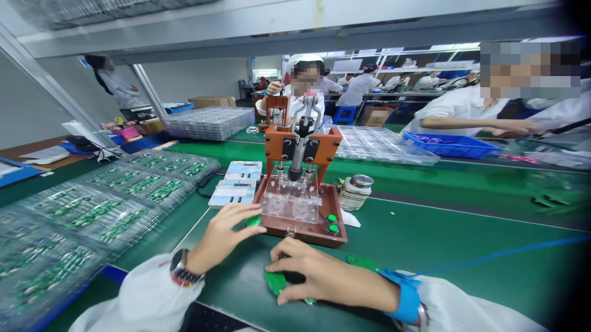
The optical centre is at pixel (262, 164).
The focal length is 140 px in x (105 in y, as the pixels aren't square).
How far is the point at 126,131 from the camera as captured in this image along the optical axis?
2.768 ft

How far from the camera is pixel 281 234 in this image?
286 millimetres

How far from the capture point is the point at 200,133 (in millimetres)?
837

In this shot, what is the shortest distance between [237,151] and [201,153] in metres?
0.282

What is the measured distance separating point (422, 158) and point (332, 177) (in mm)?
383

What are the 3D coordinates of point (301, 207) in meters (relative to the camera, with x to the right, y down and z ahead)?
(0.084, 0.121, 0.308)

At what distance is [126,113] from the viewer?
0.851m

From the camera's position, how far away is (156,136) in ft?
3.073

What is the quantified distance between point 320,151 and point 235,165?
34.4 cm

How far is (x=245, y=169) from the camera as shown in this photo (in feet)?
1.657

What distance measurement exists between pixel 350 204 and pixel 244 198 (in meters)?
0.272

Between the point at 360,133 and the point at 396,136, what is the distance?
0.181 meters

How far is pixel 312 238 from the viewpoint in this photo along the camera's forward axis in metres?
0.301

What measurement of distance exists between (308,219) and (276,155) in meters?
0.176

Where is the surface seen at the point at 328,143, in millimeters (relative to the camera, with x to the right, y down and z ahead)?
(107, -44, 232)

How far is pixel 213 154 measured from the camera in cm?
93.5

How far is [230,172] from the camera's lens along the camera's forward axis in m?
0.498

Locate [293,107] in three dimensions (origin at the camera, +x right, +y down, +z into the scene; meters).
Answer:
(0.236, -0.567, 1.077)
